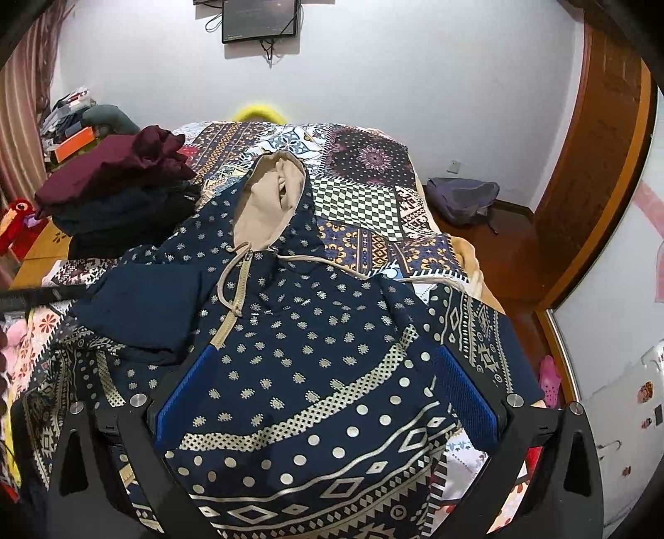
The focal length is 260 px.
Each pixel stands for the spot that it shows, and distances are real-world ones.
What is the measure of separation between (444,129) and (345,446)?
1.677 meters

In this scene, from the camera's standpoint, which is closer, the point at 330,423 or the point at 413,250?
the point at 330,423

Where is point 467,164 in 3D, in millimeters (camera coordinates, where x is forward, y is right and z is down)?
(1425, 973, -747)

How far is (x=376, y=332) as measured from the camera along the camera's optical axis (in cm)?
23.9

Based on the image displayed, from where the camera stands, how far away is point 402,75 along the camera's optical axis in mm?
1046

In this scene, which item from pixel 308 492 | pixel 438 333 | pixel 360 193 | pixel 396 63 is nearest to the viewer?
pixel 308 492

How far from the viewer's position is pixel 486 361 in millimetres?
221

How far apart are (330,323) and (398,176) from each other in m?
0.527

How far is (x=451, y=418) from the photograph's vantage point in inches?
6.24

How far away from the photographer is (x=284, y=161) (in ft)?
1.607

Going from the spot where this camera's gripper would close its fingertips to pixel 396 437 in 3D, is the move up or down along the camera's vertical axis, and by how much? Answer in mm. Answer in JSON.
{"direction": "down", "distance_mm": 78}

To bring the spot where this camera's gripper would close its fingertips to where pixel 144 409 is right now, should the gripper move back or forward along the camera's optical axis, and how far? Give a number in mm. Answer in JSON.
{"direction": "back", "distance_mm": 71}

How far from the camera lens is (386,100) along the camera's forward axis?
117.7 cm

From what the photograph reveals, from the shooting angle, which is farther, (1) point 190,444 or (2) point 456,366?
(1) point 190,444

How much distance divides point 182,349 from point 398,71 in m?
1.537

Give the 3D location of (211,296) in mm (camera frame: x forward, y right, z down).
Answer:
(311, -147, 29)

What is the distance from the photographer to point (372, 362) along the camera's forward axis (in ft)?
0.688

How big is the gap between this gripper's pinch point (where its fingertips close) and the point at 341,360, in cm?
9.5

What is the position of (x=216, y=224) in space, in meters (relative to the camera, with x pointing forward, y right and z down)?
(0.371, -0.169, -0.079)

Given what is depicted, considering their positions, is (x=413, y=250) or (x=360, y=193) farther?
(x=360, y=193)

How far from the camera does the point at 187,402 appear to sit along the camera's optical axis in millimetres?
73

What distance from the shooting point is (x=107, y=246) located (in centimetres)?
33.6

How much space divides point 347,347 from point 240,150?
2.045 feet

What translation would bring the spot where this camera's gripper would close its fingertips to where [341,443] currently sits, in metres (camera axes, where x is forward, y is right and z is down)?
(0.019, 0.011, 0.080)

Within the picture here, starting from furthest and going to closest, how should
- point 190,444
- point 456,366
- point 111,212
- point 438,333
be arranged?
point 111,212 → point 438,333 → point 190,444 → point 456,366

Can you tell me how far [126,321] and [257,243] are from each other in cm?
22.1

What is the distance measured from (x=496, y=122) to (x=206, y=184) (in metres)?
1.721
